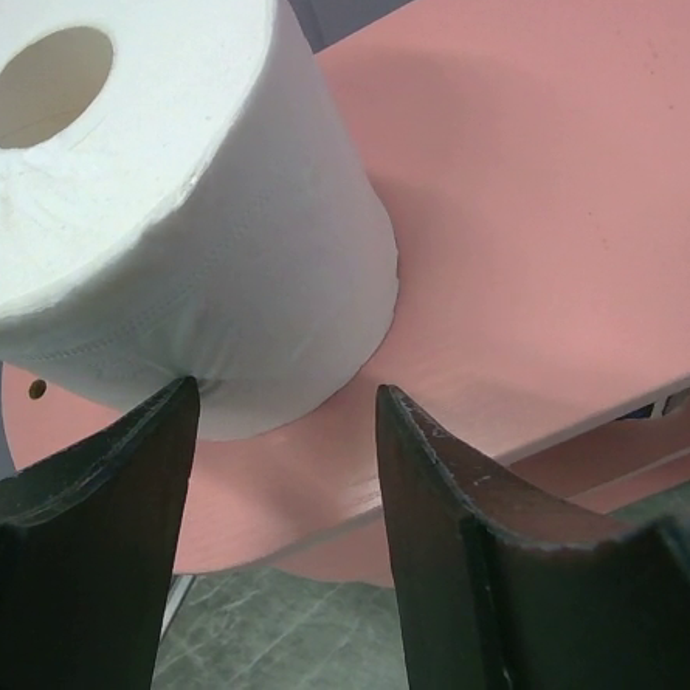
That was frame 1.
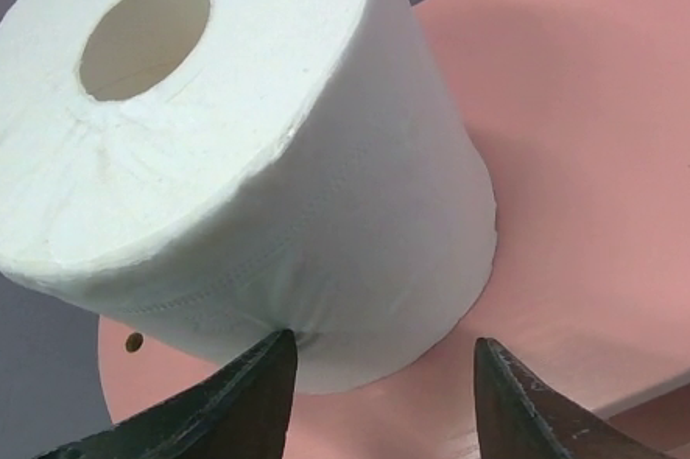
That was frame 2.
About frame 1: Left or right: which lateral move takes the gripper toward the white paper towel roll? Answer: left
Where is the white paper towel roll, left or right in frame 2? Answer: left
